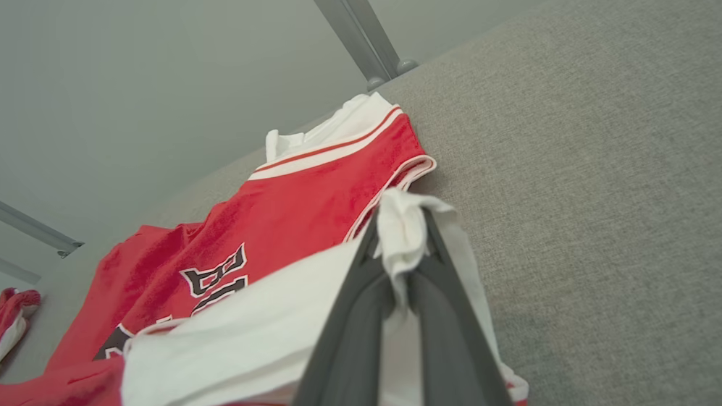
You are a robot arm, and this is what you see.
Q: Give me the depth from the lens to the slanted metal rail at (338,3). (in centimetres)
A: Somewhere near 57.9 centimetres.
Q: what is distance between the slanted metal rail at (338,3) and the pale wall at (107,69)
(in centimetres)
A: 45.1 centimetres or so.
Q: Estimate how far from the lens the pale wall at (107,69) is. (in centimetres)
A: Maybe 67.4 centimetres.
